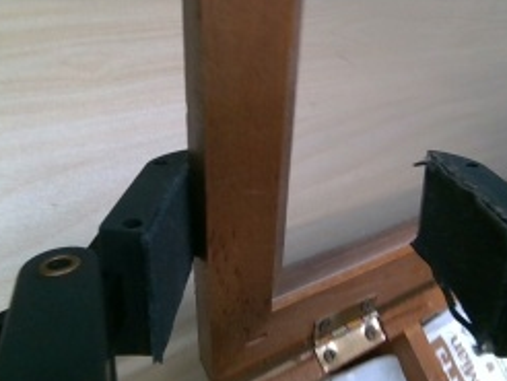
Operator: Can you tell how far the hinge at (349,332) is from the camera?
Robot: 0.132 m.
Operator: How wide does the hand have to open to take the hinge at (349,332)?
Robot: 0.013 m.
